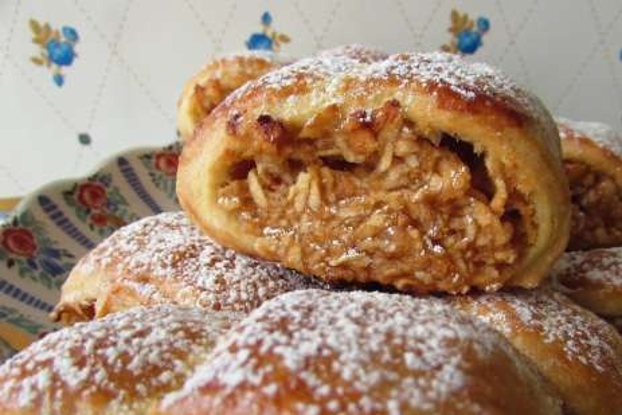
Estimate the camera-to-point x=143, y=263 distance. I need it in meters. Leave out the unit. 0.261
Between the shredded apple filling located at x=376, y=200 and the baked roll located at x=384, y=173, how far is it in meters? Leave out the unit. 0.006
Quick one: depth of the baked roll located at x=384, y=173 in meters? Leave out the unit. 0.245
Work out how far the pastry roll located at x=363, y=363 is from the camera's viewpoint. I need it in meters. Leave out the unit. 0.188
